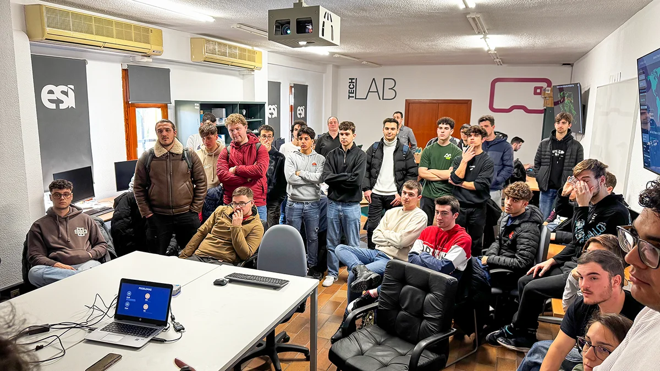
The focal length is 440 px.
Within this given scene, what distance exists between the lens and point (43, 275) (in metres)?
3.44

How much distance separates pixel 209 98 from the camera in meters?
7.62

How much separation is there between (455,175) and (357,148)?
1.04 metres

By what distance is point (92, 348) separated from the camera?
2107 mm

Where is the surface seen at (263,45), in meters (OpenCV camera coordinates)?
(-1.22, -2.56, 8.00)

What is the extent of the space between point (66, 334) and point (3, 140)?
2686 mm

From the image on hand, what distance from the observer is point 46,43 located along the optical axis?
4.64 meters

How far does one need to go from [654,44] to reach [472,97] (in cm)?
751

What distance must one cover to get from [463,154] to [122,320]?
3421 mm

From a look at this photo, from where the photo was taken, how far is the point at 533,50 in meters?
7.71

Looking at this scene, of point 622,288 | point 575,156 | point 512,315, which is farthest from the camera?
point 575,156

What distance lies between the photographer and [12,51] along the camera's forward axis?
4.02 meters

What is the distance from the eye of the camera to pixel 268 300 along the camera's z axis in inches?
103

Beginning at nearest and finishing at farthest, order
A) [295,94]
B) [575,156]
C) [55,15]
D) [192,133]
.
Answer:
[55,15]
[575,156]
[192,133]
[295,94]

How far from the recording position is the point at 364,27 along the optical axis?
5629mm

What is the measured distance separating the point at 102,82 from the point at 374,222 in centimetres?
388

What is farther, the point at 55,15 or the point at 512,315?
the point at 55,15

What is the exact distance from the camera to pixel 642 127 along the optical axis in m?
3.53

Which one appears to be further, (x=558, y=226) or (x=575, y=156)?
(x=575, y=156)

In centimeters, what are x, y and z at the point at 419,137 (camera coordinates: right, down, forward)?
(242, -129, 1173)

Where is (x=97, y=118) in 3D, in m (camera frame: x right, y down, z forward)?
(-2.95, -0.85, 5.52)

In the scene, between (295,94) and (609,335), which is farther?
(295,94)

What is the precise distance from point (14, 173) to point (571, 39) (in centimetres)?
708
